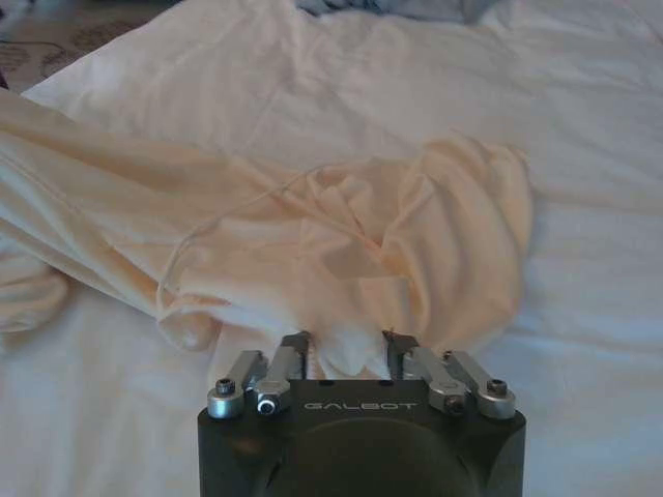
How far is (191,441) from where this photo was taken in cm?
28.7

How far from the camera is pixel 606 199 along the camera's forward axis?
0.44m

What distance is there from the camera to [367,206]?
0.40 meters

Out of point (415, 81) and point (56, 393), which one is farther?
point (415, 81)

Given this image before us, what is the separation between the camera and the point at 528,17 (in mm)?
886

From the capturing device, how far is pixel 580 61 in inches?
26.83

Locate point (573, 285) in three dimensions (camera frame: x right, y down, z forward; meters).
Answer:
(0.225, 0.031, 0.367)

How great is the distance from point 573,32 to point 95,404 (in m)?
0.99

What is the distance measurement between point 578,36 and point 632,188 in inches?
19.48

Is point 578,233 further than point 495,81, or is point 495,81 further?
point 495,81

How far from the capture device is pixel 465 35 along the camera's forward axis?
0.80m

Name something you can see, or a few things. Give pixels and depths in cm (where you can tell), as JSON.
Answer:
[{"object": "bed", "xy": [580, 343], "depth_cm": 32.9}, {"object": "shirt", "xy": [342, 238]}]

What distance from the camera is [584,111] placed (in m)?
0.57

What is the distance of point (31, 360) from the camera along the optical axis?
1.103 feet

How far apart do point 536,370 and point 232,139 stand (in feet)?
1.47

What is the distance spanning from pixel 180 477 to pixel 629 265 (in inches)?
16.58

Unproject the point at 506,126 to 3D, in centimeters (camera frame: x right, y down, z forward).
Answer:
(24.4, -17.0, 54.9)

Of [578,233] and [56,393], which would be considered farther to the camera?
[578,233]
